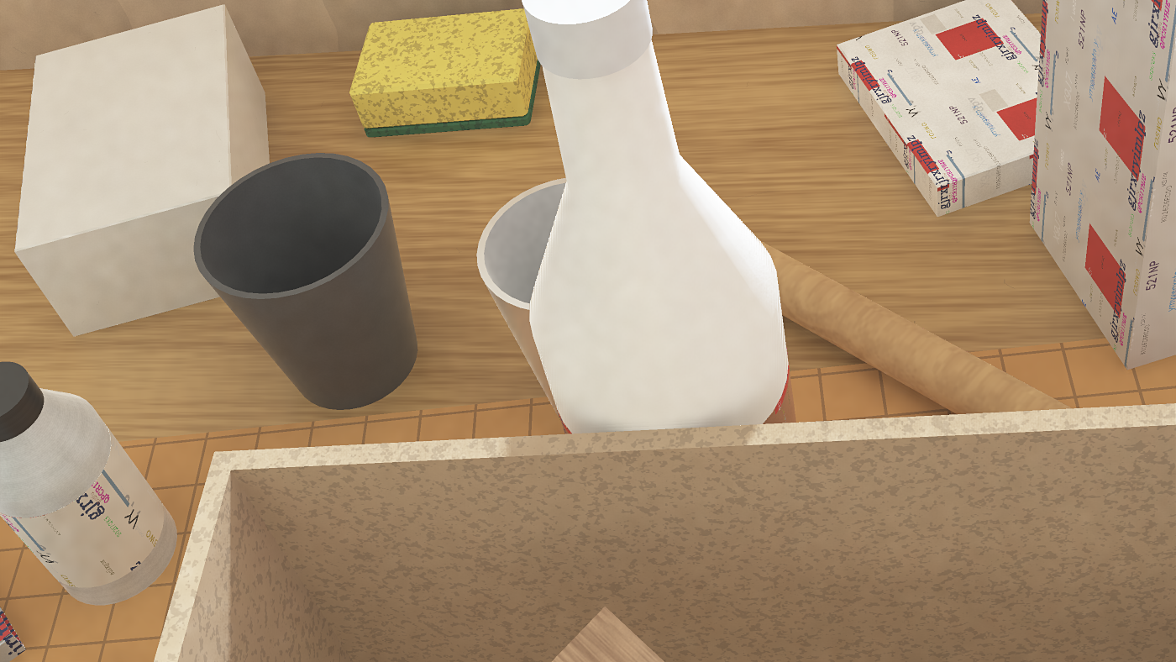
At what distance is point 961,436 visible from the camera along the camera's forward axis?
0.410 m

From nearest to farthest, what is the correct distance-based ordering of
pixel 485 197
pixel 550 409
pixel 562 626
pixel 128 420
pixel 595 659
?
pixel 595 659 → pixel 562 626 → pixel 550 409 → pixel 128 420 → pixel 485 197

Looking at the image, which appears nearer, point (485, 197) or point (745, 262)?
point (745, 262)

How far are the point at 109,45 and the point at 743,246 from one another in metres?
0.502

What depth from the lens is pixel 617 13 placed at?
0.349 m

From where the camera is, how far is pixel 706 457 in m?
0.427

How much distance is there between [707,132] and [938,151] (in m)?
0.126

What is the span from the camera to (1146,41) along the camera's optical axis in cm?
50.7

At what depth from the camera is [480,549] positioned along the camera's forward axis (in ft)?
1.560

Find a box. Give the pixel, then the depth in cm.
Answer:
[952,98], 71.5 cm

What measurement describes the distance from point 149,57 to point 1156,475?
1.878ft

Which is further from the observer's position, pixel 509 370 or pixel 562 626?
pixel 509 370

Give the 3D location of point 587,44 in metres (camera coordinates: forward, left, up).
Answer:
(0.353, 0.000, 0.069)

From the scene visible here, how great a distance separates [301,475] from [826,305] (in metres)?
0.276

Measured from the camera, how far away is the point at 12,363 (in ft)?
1.890

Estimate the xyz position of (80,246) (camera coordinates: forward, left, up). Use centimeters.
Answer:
(70.8, 24.5, 4.1)

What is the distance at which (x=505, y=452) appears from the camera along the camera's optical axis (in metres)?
0.435

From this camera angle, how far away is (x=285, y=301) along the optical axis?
23.96 inches
